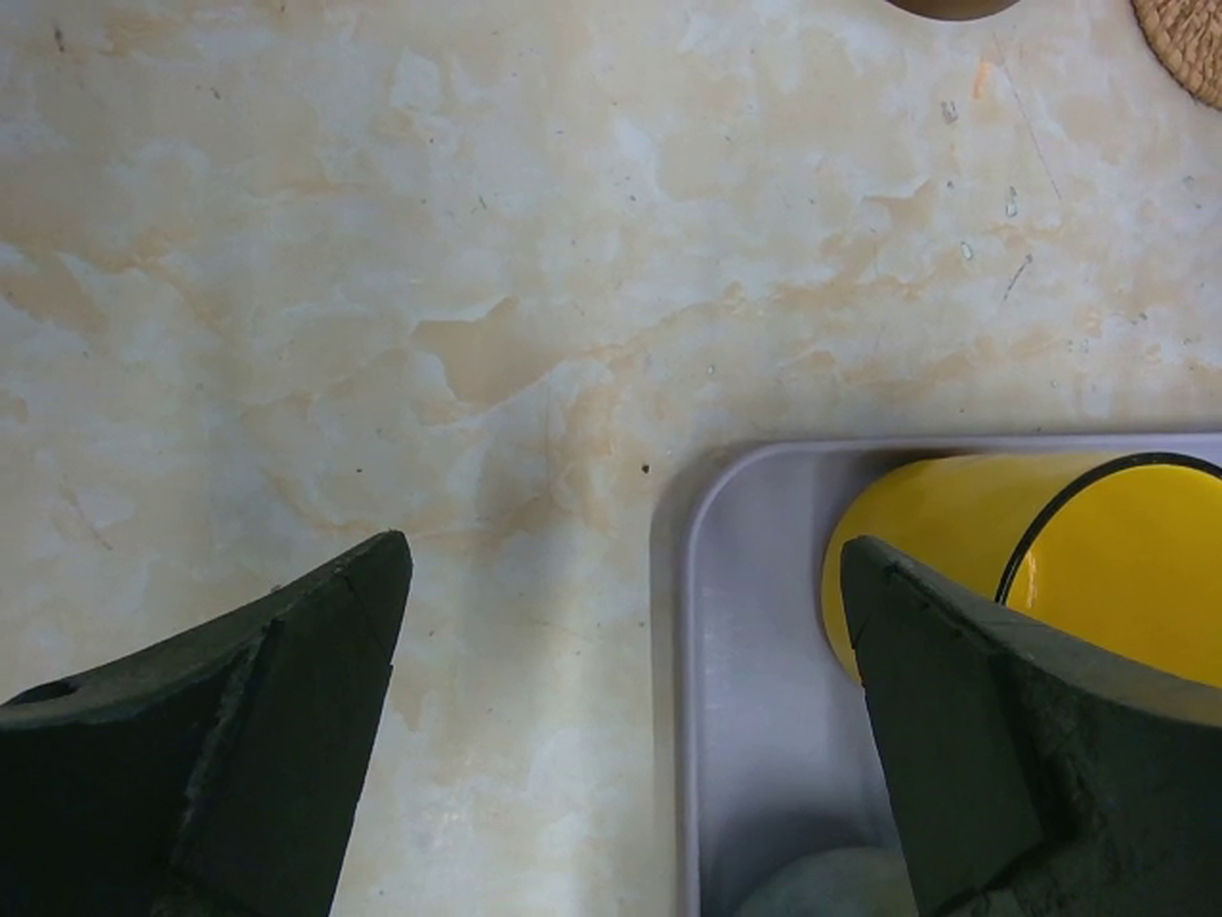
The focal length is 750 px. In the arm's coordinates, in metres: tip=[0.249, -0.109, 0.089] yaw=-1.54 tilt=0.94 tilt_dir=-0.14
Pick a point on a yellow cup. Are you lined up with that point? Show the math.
Yellow cup: pixel (1100, 545)
Spot straight below the gripper: (569, 536)
Gap right in the image ≈ 0.152 m
Gap up in the image ≈ -0.003 m
Image right, in the arm's axes = (cos(yaw), sin(yaw)) = (cos(-1.54), sin(-1.54)) = (0.031, -1.000)
Image up, in the arm's axes = (-sin(yaw), cos(yaw)) = (1.000, 0.031)
Move = gap right × image right + gap up × image up = 0.152 × (0.031, -1.000) + (-0.003) × (1.000, 0.031) = (0.002, -0.152) m
New position = tip + move = (0.249, -0.109) + (0.002, -0.152) = (0.251, -0.261) m
Length of the move = √(0.002² + (-0.152)²) = 0.152 m
Lined up (within 0.02 m)? 0.152 ≥ 0.02, so no
